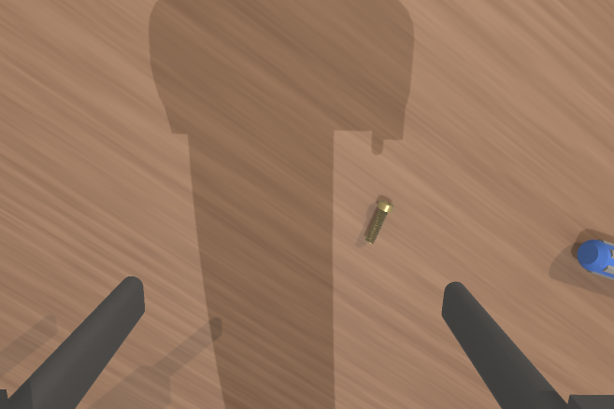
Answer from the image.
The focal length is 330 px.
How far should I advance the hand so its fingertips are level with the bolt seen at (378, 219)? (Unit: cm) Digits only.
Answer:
9.6
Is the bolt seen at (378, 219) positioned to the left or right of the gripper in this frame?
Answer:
right
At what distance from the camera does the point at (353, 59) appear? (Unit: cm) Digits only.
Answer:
18.8
